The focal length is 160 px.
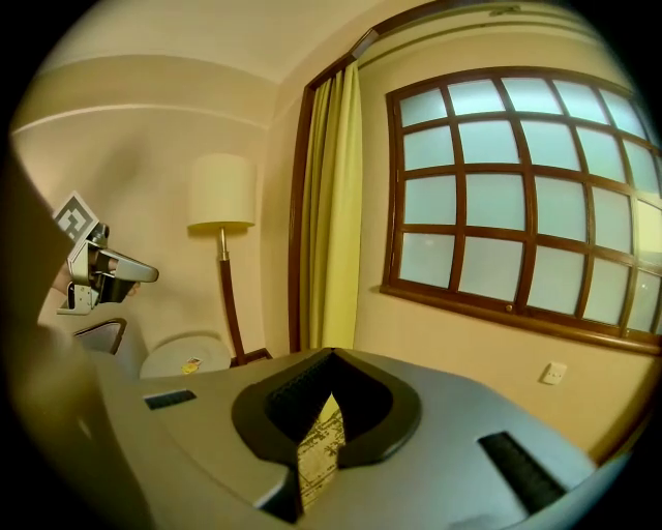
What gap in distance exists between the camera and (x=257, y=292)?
4.082 ft

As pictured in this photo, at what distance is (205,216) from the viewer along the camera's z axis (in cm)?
64.6

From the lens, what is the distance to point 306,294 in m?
0.834

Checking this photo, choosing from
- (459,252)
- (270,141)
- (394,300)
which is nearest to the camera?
(459,252)

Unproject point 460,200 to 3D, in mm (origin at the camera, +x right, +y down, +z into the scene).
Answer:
(518, -267, 505)

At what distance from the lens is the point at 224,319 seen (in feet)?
3.499

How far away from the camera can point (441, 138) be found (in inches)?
20.04

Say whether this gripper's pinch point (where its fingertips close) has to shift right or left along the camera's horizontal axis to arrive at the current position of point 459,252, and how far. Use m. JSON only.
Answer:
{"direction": "right", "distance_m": 0.519}

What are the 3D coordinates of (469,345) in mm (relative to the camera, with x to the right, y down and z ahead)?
(568, 335, 488)

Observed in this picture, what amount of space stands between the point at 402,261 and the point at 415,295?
17.4 centimetres

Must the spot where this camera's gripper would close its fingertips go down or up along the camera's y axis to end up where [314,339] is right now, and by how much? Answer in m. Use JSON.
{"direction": "down", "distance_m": 0.317}

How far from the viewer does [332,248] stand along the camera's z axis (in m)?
0.616

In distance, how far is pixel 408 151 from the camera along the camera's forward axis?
0.634 m

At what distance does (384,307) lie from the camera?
0.787 meters

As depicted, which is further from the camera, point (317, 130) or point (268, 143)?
point (268, 143)

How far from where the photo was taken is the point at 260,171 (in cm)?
109.2

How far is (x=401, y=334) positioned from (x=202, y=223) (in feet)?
3.885

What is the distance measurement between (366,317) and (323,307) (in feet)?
1.027

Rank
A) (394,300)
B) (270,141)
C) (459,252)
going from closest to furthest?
(459,252)
(394,300)
(270,141)

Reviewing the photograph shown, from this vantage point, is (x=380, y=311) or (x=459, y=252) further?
(x=380, y=311)

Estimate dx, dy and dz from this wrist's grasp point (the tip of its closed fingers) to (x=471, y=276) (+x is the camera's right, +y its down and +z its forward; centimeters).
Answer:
(56.0, -0.7, 40.1)

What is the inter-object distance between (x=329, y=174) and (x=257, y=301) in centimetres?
115.6

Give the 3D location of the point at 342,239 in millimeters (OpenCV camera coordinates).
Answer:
(38, -108, 642)

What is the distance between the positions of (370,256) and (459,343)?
60.1 centimetres

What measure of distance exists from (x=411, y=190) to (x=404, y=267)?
1.221ft

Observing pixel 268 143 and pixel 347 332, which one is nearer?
pixel 347 332

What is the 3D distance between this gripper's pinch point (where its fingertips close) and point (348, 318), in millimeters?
711
